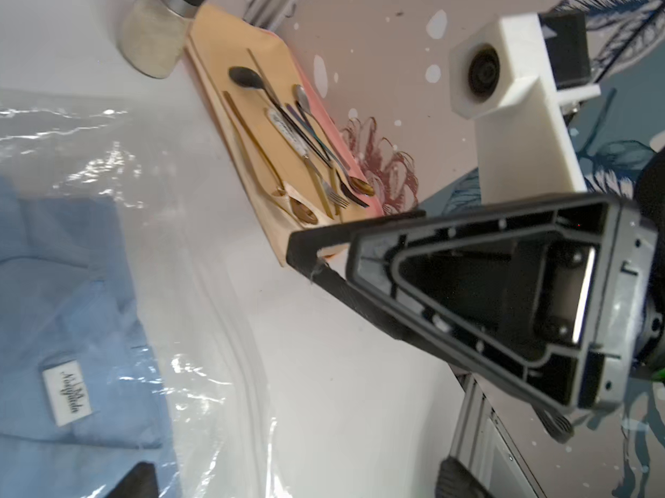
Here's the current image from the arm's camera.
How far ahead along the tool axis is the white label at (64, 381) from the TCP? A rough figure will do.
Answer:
~11 cm
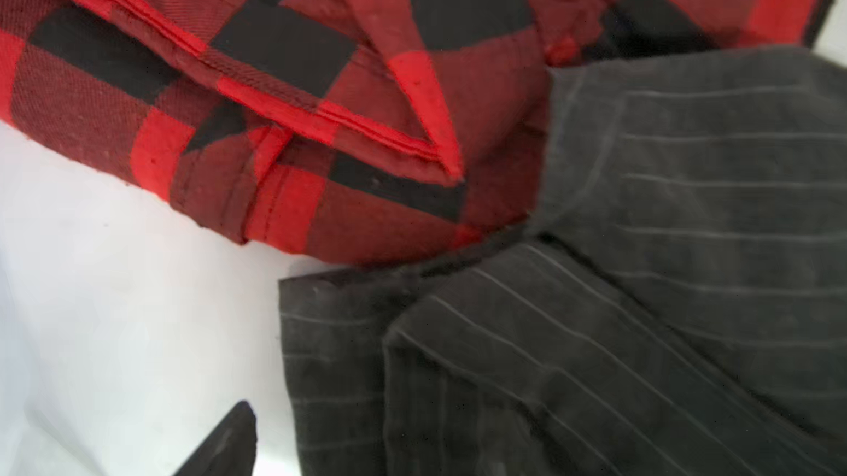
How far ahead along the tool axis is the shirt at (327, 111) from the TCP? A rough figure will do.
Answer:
~4 cm
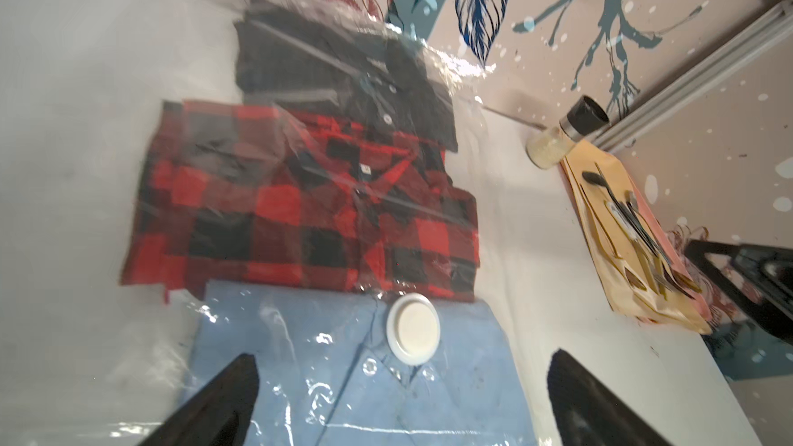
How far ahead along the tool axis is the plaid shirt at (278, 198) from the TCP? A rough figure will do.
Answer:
~17 cm
